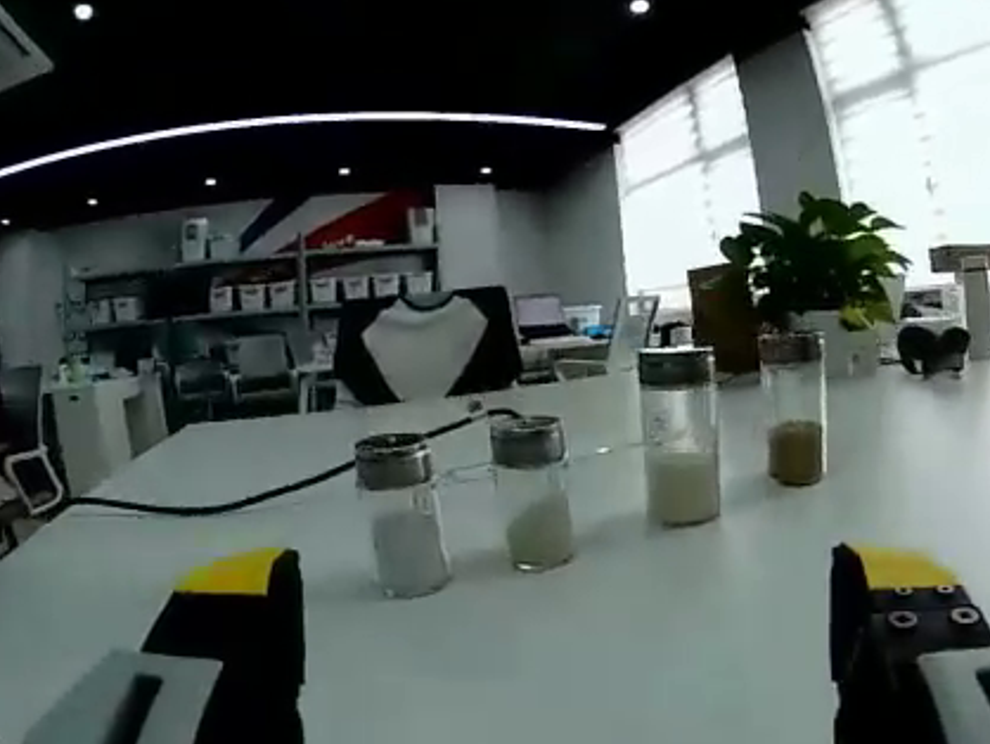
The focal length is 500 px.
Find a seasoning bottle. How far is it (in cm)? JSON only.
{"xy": [678, 380], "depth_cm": 31.5}
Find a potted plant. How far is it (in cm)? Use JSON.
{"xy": [815, 266], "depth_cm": 87.0}
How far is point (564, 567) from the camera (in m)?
0.276
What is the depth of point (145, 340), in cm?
352.6
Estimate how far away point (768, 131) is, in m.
2.745
